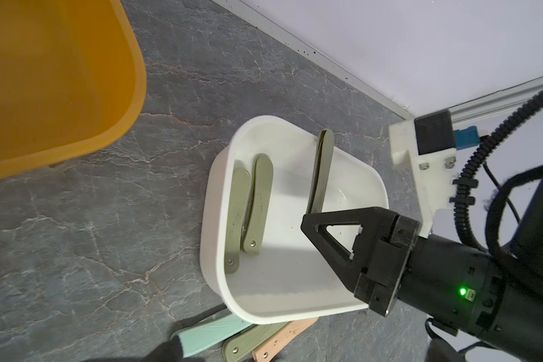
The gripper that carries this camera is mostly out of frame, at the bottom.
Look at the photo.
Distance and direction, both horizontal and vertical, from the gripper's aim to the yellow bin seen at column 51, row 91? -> 16.5 centimeters to the left, 8.1 centimeters up
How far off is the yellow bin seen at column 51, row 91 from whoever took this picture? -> Roughly 16.9 centimeters
